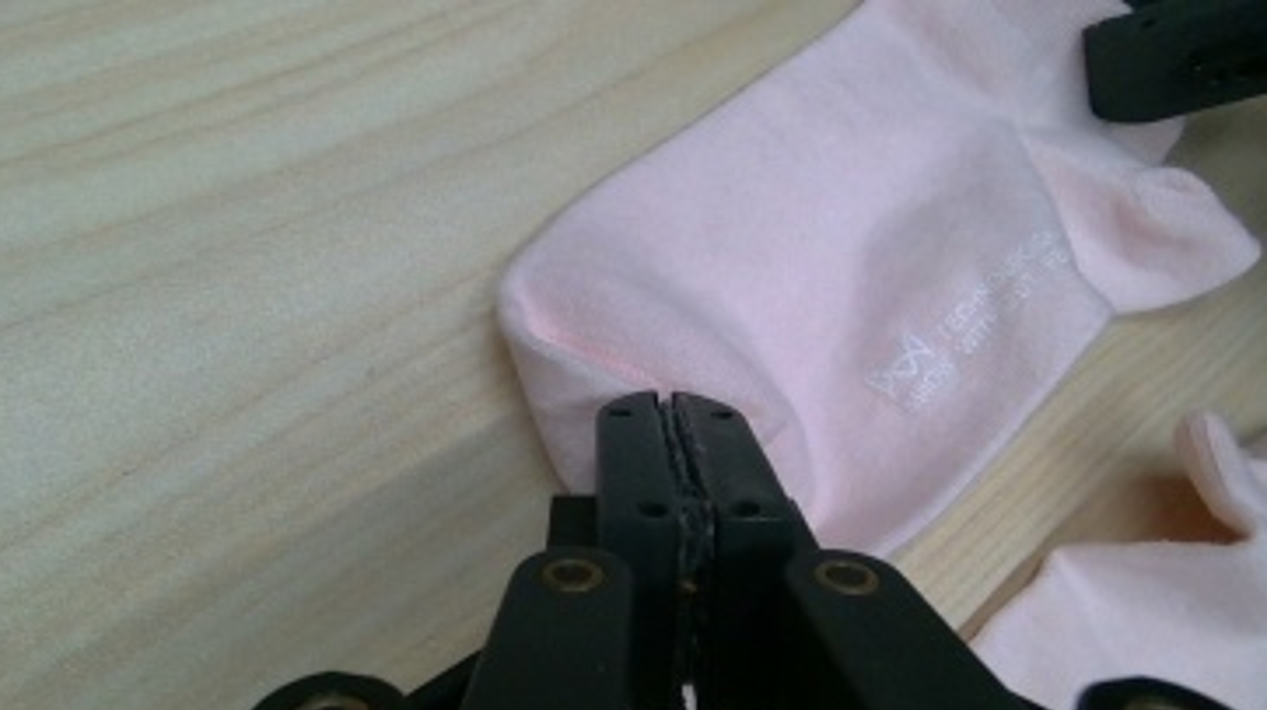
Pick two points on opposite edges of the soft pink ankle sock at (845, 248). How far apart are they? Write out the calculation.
Physical size ≈ 7.7 cm
Endpoints: (742, 96), (986, 455)
Size in pixels = √((986 - 742)² + (455 - 96)²) = 434 px
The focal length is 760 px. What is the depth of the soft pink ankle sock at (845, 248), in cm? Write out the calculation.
Depth = focal length × physical size / size in pixels = 760 × 7.7 / 434 = 13.5 cm
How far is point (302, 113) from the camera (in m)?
0.12
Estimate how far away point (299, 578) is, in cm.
10.0
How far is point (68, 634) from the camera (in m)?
0.09
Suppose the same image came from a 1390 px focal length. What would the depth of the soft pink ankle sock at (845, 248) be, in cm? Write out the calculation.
Depth = focal length × physical size / size in pixels = 1390 × 7.7 / 434 = 24.7 cm
